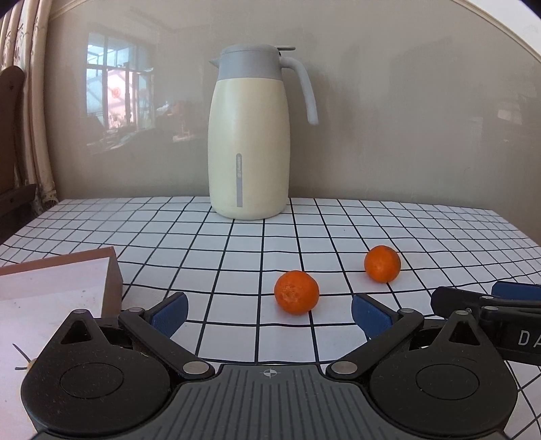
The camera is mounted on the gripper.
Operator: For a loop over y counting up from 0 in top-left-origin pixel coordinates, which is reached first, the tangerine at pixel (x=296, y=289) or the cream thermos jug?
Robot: The cream thermos jug
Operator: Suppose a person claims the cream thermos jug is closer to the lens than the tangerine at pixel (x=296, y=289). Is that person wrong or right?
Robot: Wrong
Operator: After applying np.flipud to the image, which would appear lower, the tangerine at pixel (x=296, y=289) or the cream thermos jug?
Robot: The cream thermos jug
